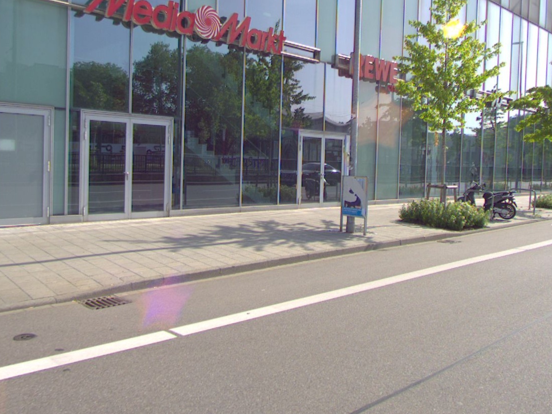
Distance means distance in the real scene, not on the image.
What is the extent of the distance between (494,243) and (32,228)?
9645 millimetres

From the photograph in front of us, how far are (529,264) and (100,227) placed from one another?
25.9 feet

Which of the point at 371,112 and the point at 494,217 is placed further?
the point at 371,112

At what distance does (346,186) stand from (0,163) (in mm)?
7378

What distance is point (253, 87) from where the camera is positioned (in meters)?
18.7

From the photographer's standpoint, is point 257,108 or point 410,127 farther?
point 410,127

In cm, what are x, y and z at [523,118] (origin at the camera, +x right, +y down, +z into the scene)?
(1076, -375, 2264)

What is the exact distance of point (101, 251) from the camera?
8041mm

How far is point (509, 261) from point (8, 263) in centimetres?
809

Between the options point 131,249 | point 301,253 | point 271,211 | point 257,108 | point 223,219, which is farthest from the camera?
point 257,108

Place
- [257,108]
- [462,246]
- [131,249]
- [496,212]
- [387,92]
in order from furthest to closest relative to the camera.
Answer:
[257,108] → [387,92] → [496,212] → [462,246] → [131,249]

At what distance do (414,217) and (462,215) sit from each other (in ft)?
4.38

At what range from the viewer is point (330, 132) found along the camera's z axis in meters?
16.5

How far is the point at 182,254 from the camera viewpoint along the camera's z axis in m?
8.11

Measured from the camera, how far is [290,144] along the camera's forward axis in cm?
4609

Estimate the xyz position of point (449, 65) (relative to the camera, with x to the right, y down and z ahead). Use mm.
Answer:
(4781, -3800, 14100)

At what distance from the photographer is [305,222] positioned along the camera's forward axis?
40.7 ft

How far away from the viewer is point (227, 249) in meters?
8.75

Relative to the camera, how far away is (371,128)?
60.1 feet

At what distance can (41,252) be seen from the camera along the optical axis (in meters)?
7.77

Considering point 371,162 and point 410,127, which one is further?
point 410,127

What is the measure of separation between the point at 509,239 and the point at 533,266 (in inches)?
139

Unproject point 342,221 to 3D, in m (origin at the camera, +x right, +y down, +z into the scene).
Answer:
(1.68, 0.34, 13.03)
